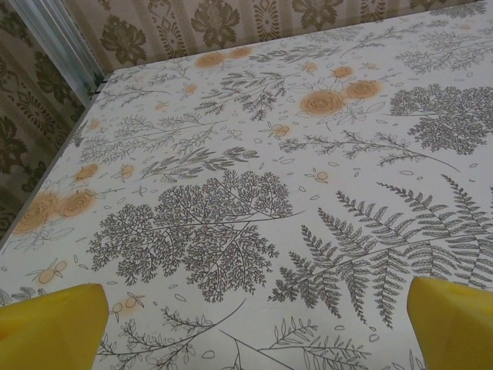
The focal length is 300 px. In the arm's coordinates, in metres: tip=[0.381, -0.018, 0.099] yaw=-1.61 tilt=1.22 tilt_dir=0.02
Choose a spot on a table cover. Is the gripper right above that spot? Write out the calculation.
Table cover: pixel (256, 196)
Spot straight below the gripper: (285, 362)
Offset right in the image ≈ -0.011 m
Offset up in the image ≈ 0.112 m
Image right, in the arm's axes = (cos(yaw), sin(yaw)) = (cos(-1.61), sin(-1.61)) = (-0.039, -0.999)
Image up, in the arm's axes = (-sin(yaw), cos(yaw)) = (0.999, -0.039)
Move = offset right × image right + offset up × image up = -0.011 × (-0.039, -0.999) + 0.112 × (0.999, -0.039) = (0.112, 0.007) m
Goal = tip + move = (0.381, -0.018) + (0.112, 0.007) = (0.493, -0.011) m
Distance to move = √(0.112² + 0.007²) = 0.112 m
Lined up (within 0.02 m)? 0.112 ≥ 0.02, so no
